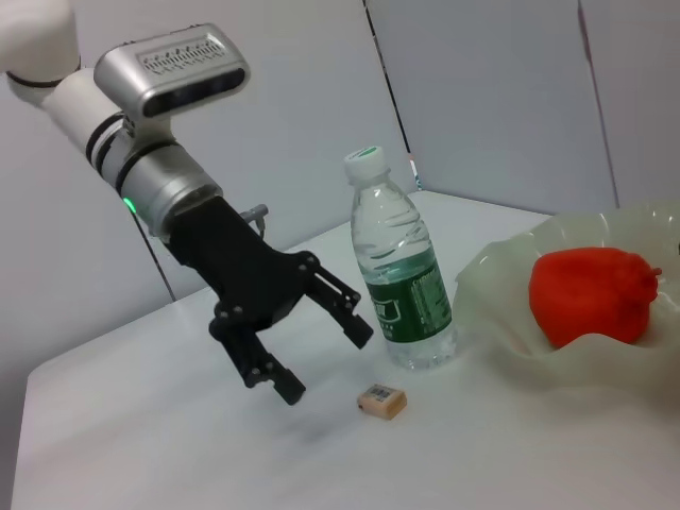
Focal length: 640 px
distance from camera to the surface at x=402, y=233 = 48 cm.
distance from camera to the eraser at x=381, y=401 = 47 cm.
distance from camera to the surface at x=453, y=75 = 79 cm.
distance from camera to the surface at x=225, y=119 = 87 cm.
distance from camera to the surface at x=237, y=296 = 40 cm.
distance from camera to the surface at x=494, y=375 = 48 cm.
